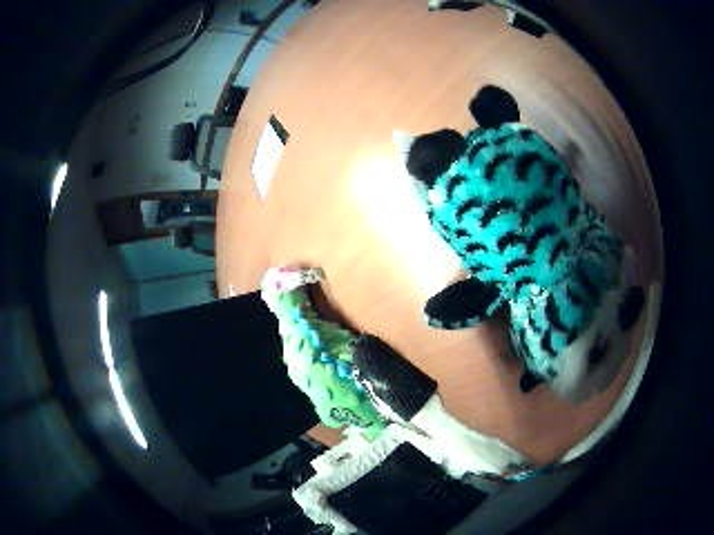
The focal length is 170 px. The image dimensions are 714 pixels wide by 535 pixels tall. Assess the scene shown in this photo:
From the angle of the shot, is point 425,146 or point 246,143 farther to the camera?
point 246,143

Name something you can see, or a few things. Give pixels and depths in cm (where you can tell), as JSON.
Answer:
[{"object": "wooden table", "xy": [358, 134], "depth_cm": 14.4}, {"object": "white sheet", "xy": [268, 157], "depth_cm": 28.4}, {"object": "teal plush toy", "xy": [525, 224]}]

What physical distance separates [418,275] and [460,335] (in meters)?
0.059

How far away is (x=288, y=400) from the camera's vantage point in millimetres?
214

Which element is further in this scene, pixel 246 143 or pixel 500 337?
pixel 246 143

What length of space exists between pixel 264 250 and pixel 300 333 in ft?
0.786

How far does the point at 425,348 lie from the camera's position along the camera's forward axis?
0.428 feet

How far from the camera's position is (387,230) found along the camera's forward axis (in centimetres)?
14.1

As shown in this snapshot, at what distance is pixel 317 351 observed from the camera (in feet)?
0.478

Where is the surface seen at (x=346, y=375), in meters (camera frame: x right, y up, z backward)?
(-0.007, -0.094, -0.123)

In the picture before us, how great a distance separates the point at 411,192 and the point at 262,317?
29.0 centimetres

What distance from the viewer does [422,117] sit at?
0.102m

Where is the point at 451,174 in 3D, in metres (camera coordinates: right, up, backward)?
(0.035, 0.032, -0.051)

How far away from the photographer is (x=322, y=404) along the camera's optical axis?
4.70 inches

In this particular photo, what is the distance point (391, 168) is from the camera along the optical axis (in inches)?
5.08

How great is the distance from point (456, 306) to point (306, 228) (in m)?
0.195

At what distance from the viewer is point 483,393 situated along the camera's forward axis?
0.313ft

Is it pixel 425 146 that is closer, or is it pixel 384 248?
pixel 425 146
